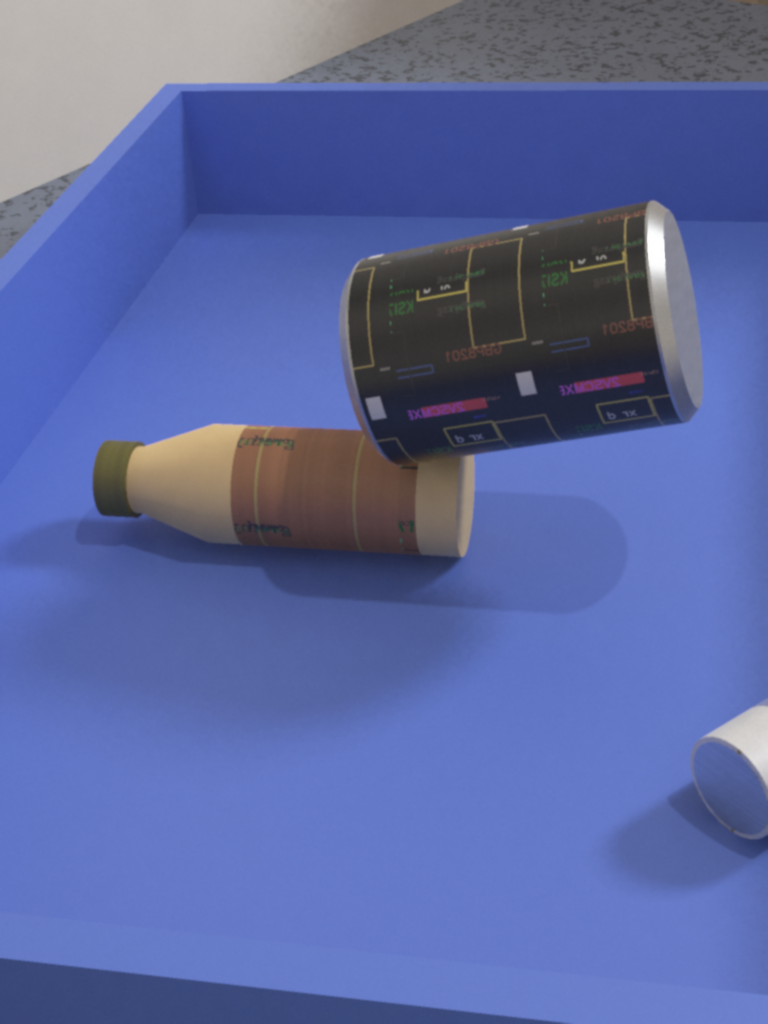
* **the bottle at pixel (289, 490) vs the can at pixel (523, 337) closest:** The can
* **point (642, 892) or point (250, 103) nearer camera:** Point (642, 892)
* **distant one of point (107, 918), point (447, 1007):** Point (107, 918)
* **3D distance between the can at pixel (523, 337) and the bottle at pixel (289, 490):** 11.9 centimetres
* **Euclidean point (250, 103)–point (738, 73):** 37.7 centimetres
